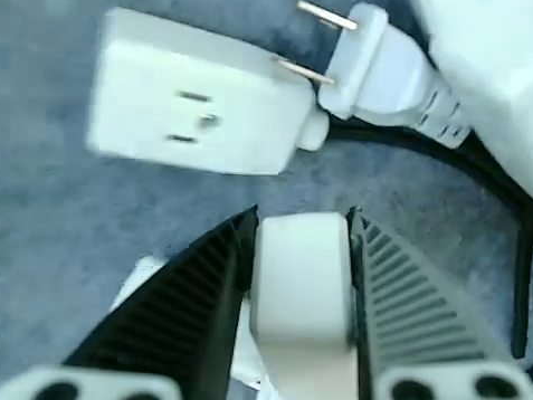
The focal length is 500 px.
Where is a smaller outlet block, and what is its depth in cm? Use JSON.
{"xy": [191, 103], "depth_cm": 11.0}
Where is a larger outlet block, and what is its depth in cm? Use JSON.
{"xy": [520, 47], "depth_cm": 8.7}
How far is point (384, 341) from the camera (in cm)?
8.6
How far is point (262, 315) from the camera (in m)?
0.109
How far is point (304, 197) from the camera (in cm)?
15.5
